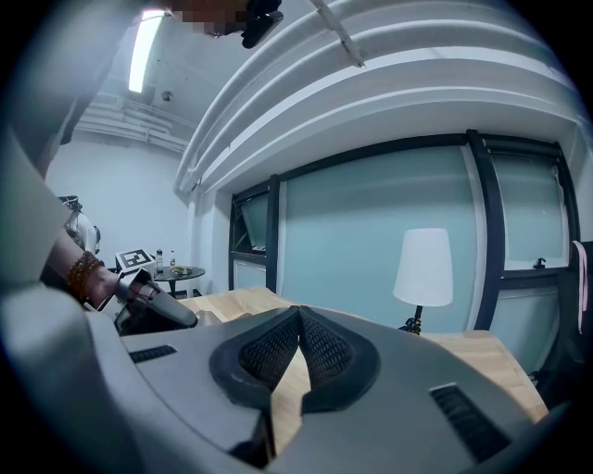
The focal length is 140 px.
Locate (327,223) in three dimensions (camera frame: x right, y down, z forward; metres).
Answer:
(0.233, -0.110, 1.086)

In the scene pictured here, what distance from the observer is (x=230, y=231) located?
6.341 ft

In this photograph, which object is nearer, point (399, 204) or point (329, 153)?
point (399, 204)

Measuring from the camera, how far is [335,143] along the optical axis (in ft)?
2.769

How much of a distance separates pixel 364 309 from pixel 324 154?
47.37 inches

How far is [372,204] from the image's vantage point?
2.869 feet

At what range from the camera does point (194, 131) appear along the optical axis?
1820 millimetres

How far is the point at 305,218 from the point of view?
1221 millimetres

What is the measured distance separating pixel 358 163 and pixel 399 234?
1.978 feet

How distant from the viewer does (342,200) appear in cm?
101.6

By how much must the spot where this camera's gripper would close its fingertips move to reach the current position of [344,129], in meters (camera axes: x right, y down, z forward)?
(0.288, -0.715, 0.595)

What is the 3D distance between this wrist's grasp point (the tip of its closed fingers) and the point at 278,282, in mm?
1351

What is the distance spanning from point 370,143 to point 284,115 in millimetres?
640

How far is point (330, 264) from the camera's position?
1.056m

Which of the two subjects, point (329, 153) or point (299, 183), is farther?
point (299, 183)

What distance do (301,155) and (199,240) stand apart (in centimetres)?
212.2

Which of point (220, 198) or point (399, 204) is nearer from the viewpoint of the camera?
point (399, 204)

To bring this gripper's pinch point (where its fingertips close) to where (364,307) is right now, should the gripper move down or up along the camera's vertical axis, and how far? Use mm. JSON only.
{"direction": "down", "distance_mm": 444}

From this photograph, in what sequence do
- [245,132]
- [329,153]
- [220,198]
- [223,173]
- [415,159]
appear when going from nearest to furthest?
[415,159]
[329,153]
[245,132]
[223,173]
[220,198]

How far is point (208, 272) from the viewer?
178.3 cm

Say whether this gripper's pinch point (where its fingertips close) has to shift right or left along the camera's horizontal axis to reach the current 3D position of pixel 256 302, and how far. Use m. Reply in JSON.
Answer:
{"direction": "left", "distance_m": 0.228}

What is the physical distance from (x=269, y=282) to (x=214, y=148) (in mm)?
1449

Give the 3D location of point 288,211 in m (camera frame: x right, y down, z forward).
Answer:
(-0.093, -0.255, 1.351)

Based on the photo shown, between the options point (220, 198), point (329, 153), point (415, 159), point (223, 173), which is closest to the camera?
point (415, 159)

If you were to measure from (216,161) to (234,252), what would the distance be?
1235 mm

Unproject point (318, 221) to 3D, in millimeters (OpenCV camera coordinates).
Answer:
(167, -131, 1139)

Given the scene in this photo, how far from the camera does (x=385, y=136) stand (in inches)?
27.77
